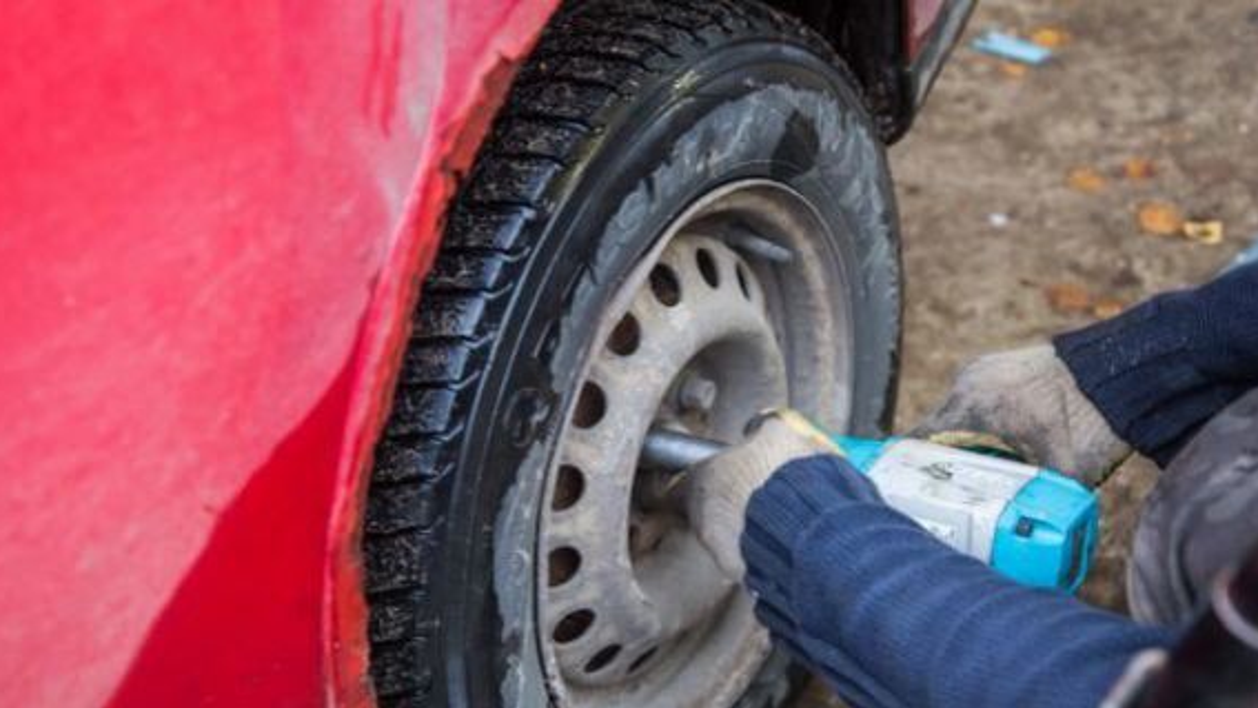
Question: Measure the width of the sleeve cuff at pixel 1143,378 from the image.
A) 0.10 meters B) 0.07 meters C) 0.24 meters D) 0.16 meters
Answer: A)

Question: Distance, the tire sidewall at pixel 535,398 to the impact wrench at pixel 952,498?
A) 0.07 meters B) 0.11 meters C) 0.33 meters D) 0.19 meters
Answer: C)

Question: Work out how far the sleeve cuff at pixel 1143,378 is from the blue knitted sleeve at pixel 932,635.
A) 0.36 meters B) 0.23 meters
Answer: A)

